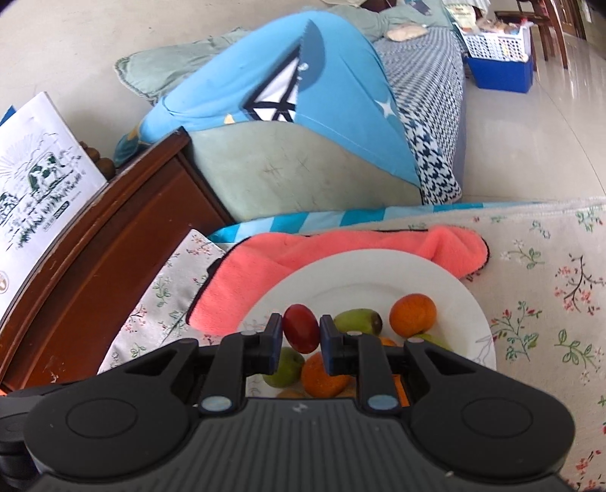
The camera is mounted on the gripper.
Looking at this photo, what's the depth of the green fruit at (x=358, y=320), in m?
Its depth is about 0.178 metres.
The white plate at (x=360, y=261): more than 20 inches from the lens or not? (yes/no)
no
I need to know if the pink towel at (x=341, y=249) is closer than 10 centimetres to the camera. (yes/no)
no
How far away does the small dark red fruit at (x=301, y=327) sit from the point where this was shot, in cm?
Roughly 13.2 centimetres.
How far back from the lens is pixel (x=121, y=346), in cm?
30.2 centimetres, roughly.
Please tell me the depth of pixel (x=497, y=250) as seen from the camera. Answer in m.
Approximately 0.197 metres.
